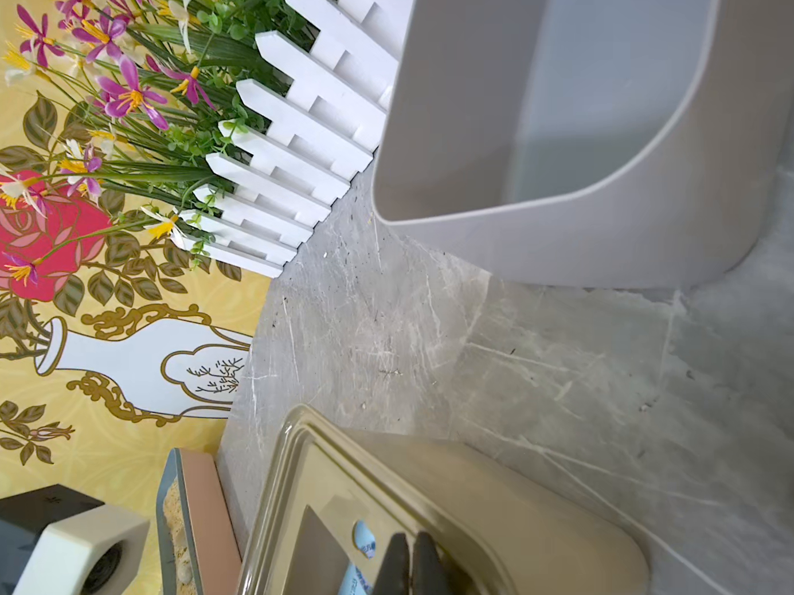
(1) How far would the fingers have to move in a straight line to touch the grey bin @ x=619, y=85? Tell me briefly.
Solution: 21.1 centimeters away.
